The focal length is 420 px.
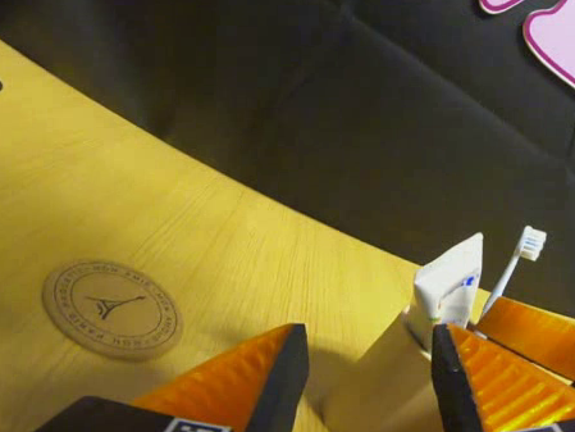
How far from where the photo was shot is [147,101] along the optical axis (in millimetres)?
479

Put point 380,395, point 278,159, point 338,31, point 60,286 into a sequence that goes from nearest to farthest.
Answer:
point 380,395
point 60,286
point 338,31
point 278,159

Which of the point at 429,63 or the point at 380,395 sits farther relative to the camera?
the point at 429,63

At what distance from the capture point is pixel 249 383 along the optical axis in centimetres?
11.3

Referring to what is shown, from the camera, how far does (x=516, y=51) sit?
34.9 cm

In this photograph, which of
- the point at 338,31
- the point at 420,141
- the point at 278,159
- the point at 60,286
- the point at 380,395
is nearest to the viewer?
the point at 380,395

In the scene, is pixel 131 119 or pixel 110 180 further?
pixel 131 119

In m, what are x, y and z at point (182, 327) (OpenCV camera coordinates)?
(-0.076, 0.089, 0.273)

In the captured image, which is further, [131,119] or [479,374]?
[131,119]

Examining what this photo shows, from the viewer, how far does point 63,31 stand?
1.395 feet

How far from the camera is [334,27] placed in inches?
14.55

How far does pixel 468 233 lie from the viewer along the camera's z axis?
51.5 cm

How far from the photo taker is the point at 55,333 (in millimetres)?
208

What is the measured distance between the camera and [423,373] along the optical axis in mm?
192

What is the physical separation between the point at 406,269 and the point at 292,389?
45.4 cm

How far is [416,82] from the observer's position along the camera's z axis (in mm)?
391

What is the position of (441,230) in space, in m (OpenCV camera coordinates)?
(0.202, 0.025, 0.518)

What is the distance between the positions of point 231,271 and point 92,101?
0.33 meters

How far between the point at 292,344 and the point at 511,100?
395mm

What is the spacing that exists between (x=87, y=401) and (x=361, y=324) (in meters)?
0.32

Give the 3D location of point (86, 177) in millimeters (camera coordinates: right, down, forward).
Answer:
(-195, -32, 360)

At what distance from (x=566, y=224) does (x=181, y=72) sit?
1.832 feet

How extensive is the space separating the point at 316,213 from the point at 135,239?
0.27 m
